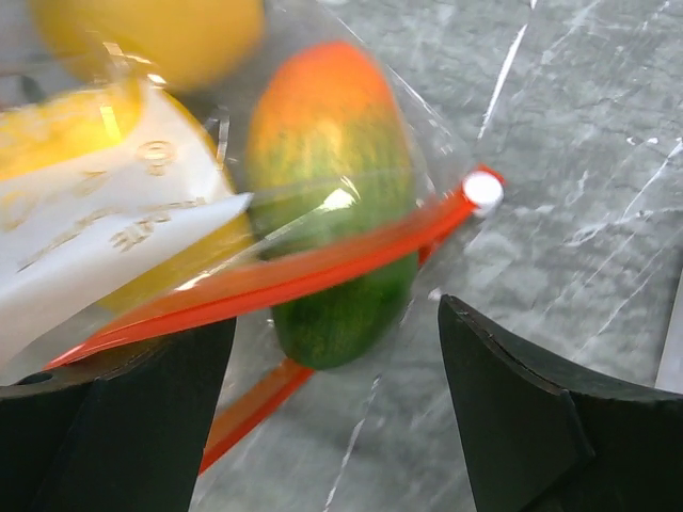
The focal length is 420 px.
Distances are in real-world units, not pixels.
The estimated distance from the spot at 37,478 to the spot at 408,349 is 14.6 centimetres.
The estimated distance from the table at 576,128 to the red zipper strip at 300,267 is 16.1 centimetres.
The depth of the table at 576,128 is 19.9 centimetres.
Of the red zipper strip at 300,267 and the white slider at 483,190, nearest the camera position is the red zipper strip.
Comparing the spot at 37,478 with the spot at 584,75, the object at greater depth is the spot at 584,75.
